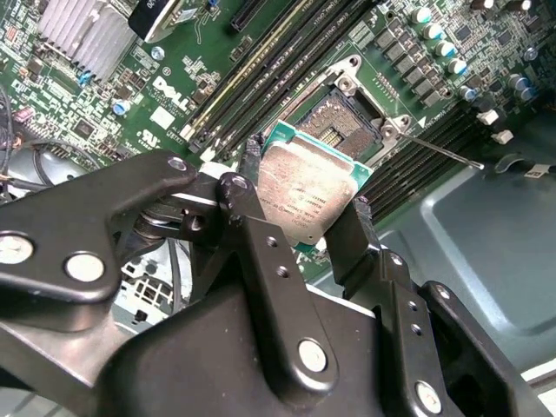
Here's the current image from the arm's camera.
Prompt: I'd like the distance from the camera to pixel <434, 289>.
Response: Somewhere near 11.3 cm.

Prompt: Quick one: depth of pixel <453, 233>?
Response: 23.8 cm, roughly.

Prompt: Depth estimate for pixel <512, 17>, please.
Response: About 20.6 cm from the camera.

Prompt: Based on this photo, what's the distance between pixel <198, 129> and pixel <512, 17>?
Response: roughly 20.8 cm

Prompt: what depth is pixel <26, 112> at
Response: Somewhere near 22.9 cm.

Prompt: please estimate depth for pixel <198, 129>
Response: That's 23.4 cm.

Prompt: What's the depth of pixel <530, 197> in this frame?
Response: 21.1 cm, roughly.

